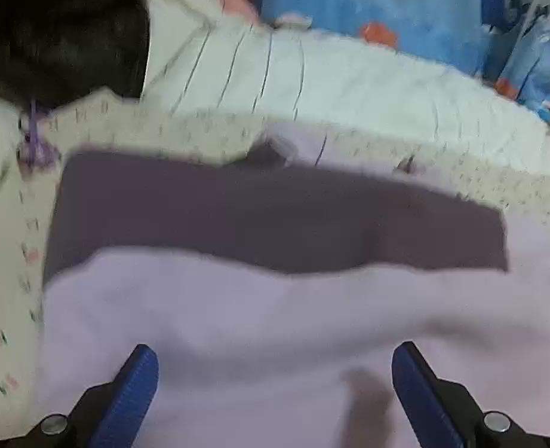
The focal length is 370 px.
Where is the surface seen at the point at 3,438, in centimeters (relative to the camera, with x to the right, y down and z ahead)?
(-13.3, 9.9, 11.9)

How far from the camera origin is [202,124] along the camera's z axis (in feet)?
1.36

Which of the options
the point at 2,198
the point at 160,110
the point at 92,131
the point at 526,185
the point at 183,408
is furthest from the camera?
the point at 526,185

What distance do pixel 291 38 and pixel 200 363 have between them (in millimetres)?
665

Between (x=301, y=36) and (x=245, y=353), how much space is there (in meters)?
0.71

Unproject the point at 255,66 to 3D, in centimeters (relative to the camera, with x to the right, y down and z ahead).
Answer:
(-2.9, -24.5, 53.6)

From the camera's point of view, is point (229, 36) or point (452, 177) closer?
point (452, 177)

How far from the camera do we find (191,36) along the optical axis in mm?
552

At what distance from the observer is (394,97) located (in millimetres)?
572

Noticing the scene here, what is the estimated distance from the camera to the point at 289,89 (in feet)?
1.69

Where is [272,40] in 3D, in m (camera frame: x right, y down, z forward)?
(-0.005, -0.330, 0.605)

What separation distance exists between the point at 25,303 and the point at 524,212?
548mm

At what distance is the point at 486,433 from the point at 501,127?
735mm

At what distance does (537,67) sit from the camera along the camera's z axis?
71.6 centimetres

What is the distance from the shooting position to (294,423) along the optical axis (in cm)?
11.5

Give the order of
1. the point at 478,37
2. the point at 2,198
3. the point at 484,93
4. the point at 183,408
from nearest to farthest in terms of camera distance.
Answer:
the point at 183,408 → the point at 2,198 → the point at 484,93 → the point at 478,37

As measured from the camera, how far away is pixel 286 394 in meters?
0.12

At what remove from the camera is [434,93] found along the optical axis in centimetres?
61.4

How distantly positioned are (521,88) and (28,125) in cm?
103.5

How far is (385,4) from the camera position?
2.401ft

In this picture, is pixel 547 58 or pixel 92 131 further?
pixel 547 58

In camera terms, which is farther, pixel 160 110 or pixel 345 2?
pixel 345 2
